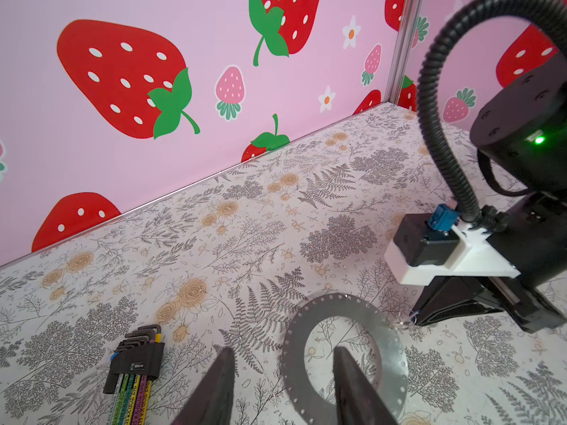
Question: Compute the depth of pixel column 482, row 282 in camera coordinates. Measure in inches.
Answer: 8.0 in

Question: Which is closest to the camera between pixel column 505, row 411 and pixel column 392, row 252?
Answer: Pixel column 392, row 252

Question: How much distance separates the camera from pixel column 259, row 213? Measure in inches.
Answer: 17.9 in

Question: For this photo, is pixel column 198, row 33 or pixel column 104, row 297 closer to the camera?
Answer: Pixel column 104, row 297

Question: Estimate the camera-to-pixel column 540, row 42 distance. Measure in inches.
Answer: 19.7 in

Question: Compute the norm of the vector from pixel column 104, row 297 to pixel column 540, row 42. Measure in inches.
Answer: 36.4 in

